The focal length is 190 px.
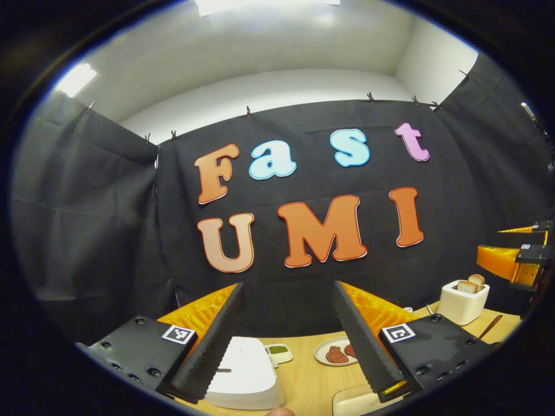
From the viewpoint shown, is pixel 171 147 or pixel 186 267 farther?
pixel 171 147

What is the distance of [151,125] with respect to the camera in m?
1.232

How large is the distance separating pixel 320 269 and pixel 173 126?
1.572 meters

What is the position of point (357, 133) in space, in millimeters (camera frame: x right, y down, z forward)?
(399, -429, 801)

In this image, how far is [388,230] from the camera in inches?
26.30

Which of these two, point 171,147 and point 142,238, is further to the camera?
point 171,147

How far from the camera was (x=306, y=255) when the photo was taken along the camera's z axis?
0.743m

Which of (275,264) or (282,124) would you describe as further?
(282,124)

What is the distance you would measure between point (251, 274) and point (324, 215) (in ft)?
1.498

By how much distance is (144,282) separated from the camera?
0.699 meters

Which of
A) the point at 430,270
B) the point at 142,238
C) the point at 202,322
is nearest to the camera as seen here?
the point at 202,322

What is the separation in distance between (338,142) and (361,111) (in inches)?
12.52

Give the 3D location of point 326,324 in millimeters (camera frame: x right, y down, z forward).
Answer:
(214, 598, 658)

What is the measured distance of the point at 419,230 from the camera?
615mm

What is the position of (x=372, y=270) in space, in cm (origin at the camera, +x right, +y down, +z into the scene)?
(39.2, 29.2, 65.3)

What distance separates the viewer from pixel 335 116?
0.874m

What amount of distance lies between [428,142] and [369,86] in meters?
0.720

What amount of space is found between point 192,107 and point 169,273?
149.0 centimetres

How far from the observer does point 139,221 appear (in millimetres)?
817

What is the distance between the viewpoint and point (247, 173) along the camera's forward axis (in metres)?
0.922

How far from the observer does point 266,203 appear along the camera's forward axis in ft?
2.793

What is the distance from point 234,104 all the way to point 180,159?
0.646m

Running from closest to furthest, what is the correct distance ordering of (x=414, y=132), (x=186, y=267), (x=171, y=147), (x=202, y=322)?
(x=202, y=322) < (x=414, y=132) < (x=186, y=267) < (x=171, y=147)
